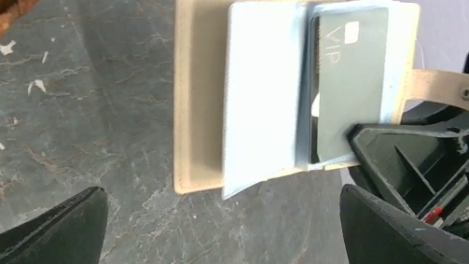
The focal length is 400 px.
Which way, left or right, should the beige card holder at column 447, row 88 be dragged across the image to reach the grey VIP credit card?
left
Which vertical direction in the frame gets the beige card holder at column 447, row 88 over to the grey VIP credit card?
up
